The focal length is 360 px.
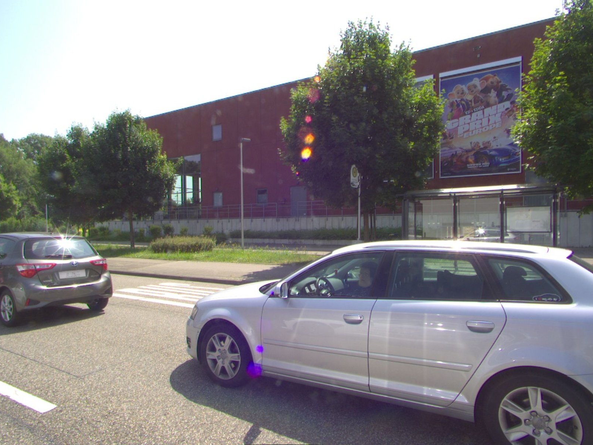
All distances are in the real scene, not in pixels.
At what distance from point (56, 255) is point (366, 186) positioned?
32.5ft

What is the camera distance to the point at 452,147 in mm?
23258

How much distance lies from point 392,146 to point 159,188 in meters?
14.8

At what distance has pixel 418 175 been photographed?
42.7 feet

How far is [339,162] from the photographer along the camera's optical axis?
1220 cm

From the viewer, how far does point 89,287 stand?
6319 millimetres

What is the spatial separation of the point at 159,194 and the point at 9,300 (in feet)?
54.9

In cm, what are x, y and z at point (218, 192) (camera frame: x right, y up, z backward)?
(-714, 261, -3285)

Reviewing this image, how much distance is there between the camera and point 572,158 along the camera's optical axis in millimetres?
9806

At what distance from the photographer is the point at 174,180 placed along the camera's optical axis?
75.2 ft

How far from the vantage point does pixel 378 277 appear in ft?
10.6

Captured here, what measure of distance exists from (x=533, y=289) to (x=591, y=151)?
9406 mm

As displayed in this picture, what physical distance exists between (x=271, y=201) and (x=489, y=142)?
51.8 feet

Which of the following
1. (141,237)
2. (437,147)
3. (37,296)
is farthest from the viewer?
(141,237)

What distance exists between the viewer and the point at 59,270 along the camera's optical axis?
236 inches

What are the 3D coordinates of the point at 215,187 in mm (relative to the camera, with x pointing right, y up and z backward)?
(-7340, 3027, -32814)

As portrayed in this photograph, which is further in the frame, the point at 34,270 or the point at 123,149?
the point at 123,149

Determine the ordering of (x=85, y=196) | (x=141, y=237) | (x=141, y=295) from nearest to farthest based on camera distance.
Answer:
(x=141, y=295)
(x=85, y=196)
(x=141, y=237)

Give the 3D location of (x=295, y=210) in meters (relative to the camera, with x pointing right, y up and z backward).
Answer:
(-0.05, 0.96, -28.86)

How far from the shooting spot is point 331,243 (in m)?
23.9

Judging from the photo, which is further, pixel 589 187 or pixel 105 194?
pixel 105 194

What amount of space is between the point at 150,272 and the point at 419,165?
10.8 m

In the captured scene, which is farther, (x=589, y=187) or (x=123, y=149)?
(x=123, y=149)
